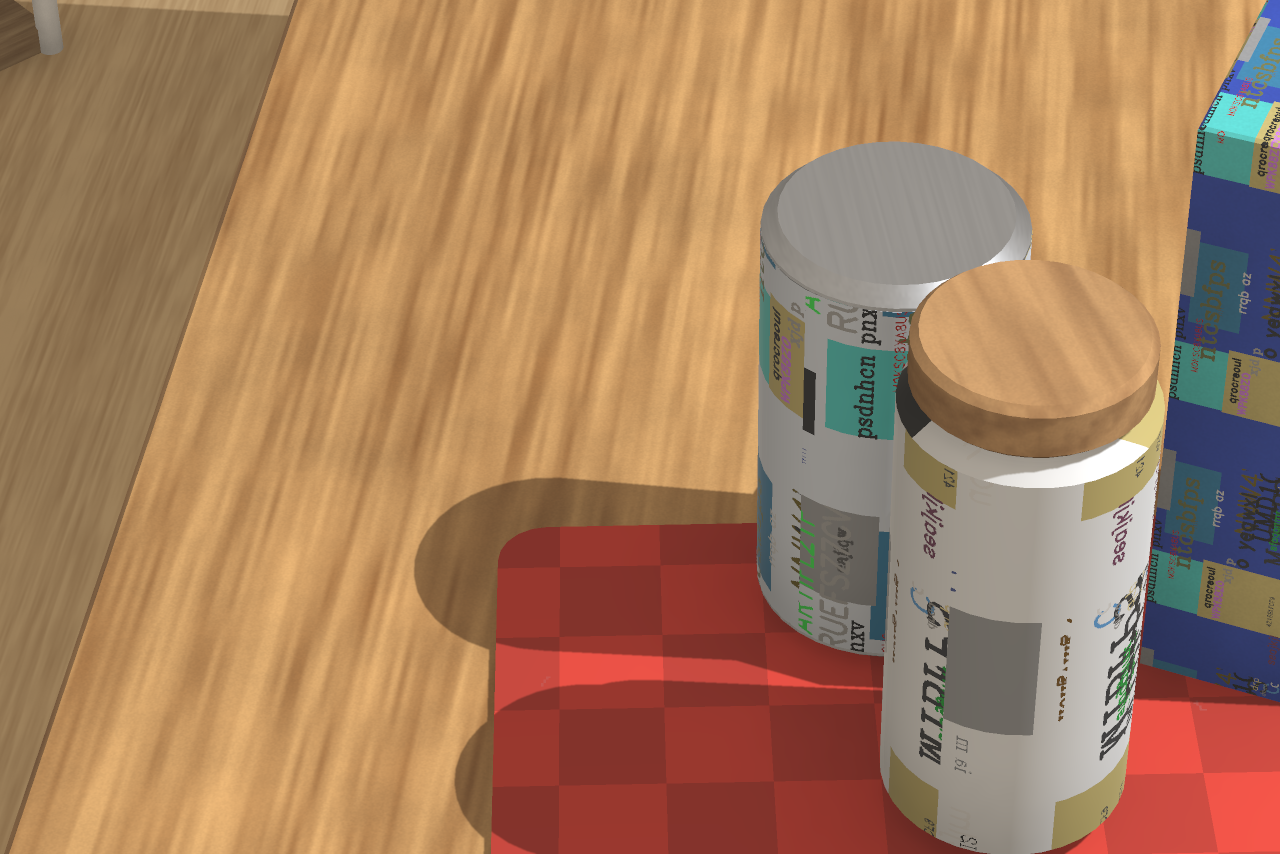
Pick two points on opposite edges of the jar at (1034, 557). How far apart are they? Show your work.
Physical size ≈ 5.9 cm
Edge pixels: (889, 551), (1148, 562)
Size in pixels = √((1148 - 889)² + (562 - 551)²) = 259 px
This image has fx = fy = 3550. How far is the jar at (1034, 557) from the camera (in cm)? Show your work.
Depth = focal length · physical size / size in pixels = 3550 · 5.9 / 259 = 80.9 cm
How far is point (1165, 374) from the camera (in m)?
1.008
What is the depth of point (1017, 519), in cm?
78.7
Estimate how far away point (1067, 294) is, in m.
0.800
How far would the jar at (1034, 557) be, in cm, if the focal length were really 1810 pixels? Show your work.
Depth = focal length · physical size / size in pixels = 1810 · 5.9 / 259 = 41.2 cm
